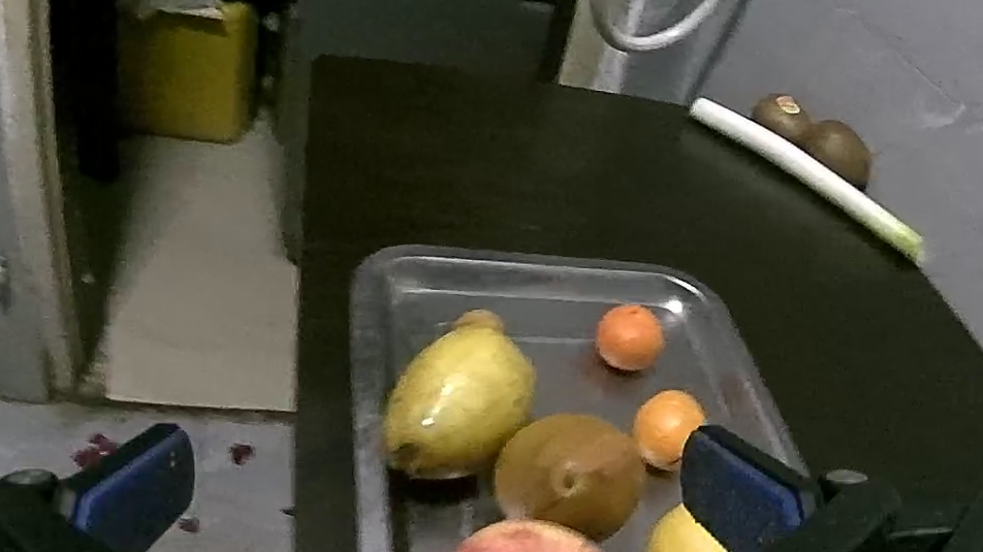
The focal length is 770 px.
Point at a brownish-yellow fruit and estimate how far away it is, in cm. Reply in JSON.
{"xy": [565, 468], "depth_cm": 25.0}
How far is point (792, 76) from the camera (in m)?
0.739
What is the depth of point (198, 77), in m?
1.754
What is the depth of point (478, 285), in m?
0.415
